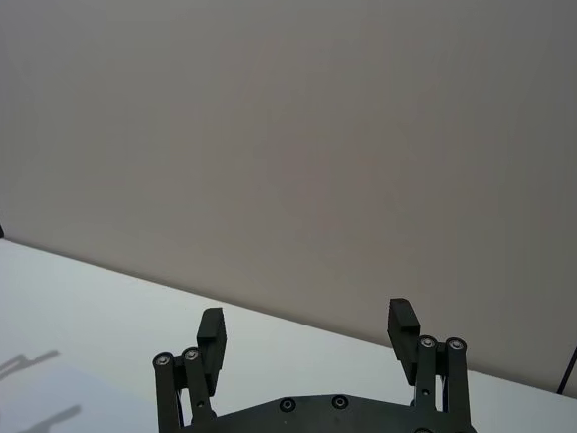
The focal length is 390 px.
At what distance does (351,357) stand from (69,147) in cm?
45.3

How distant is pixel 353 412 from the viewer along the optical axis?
9.7 cm

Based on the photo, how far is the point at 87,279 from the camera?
548mm

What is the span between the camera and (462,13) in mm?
286

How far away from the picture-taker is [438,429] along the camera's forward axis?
9.1 cm

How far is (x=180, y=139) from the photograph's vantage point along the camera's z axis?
17.67 inches

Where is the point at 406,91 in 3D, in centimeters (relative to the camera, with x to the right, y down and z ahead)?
(9.9, -10.6, 32.6)

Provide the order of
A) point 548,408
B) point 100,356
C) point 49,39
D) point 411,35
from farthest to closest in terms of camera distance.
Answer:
point 49,39
point 100,356
point 548,408
point 411,35

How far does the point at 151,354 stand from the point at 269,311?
0.499ft

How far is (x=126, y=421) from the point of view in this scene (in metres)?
0.351

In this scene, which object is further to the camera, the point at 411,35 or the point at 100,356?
the point at 100,356

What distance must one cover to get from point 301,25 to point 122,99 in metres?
0.239

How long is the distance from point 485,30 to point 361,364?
1.095 ft

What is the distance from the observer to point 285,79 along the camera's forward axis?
1.200ft

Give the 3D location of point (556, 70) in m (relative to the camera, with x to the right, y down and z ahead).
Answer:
(0.194, -0.106, 0.276)

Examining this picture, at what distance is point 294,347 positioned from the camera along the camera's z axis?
44.0 centimetres

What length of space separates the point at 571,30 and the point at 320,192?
23.8 centimetres

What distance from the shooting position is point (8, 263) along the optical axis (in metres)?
0.582

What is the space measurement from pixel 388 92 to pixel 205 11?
0.189 metres

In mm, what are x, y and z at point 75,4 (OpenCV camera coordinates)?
(-233, -231, 426)

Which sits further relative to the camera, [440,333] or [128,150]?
[128,150]

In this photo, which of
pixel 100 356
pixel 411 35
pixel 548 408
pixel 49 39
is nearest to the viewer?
pixel 411 35

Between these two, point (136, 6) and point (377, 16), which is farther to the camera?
point (136, 6)
